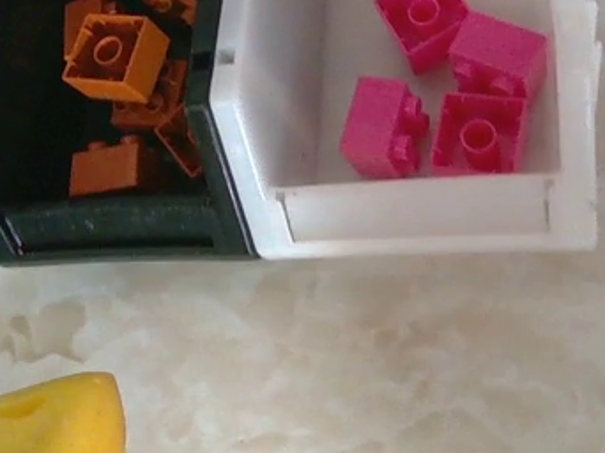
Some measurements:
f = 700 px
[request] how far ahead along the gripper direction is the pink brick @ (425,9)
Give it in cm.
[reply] 21.6 centimeters
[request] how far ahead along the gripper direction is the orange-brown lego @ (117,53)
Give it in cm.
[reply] 20.6 centimeters
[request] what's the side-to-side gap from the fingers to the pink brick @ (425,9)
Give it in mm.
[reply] 23 millimeters right
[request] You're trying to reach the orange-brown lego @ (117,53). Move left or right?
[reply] left
